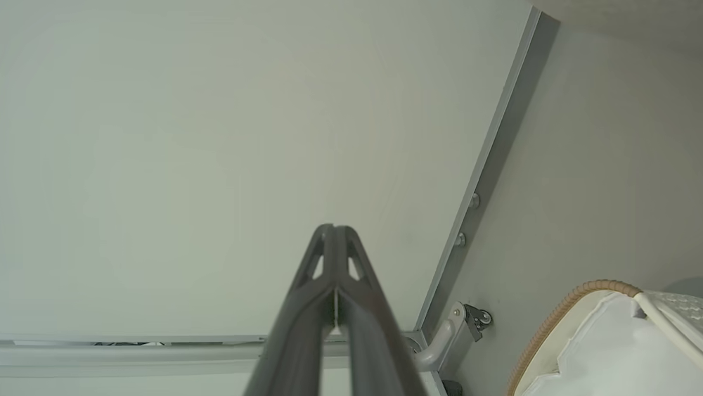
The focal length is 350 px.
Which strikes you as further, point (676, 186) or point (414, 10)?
point (414, 10)

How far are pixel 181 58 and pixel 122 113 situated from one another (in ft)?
0.451

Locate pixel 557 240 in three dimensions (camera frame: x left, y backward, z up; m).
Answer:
(-0.352, -0.613, -0.073)

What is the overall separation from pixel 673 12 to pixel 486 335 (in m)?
0.717

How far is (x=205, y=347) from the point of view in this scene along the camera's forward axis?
0.787 metres

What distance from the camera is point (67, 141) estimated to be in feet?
1.758

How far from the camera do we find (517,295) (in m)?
0.693

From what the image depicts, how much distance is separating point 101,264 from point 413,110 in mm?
694

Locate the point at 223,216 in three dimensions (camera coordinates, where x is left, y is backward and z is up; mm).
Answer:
(259, -674, -38)

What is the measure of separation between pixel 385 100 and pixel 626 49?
1.150 ft

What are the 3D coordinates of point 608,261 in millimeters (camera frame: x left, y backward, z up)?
(-373, -519, -92)

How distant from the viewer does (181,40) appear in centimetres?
51.5

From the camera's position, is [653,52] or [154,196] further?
[154,196]

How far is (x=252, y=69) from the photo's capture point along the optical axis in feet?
1.833

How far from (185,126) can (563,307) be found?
0.614m

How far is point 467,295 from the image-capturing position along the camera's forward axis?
86.3 cm

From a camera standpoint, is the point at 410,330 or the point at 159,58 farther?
the point at 410,330

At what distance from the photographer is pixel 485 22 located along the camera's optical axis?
0.589 meters

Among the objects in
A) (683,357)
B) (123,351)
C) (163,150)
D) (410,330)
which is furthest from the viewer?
(410,330)

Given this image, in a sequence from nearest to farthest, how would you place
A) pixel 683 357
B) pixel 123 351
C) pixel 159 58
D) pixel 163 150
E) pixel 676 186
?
pixel 683 357 < pixel 676 186 < pixel 159 58 < pixel 163 150 < pixel 123 351

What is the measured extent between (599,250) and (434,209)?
30.5 cm

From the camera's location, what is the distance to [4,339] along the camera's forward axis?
699 millimetres

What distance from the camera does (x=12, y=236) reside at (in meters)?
0.590
